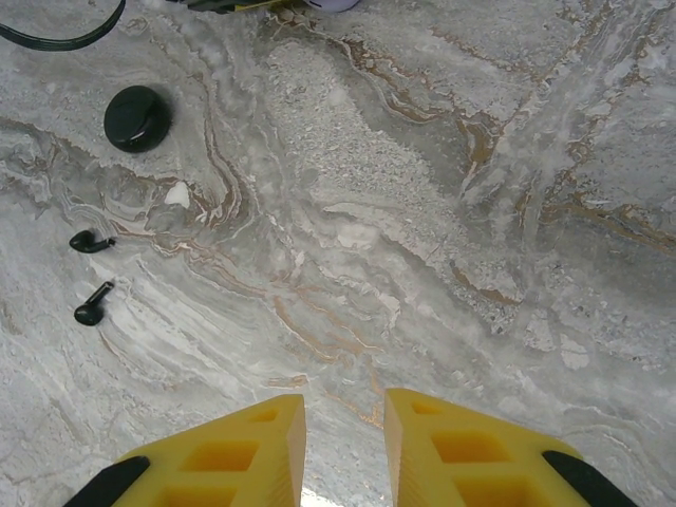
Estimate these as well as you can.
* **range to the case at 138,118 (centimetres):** 28.5
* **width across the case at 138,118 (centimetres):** 4.8
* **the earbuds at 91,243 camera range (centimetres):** 29.7
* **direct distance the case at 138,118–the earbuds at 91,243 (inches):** 3.8
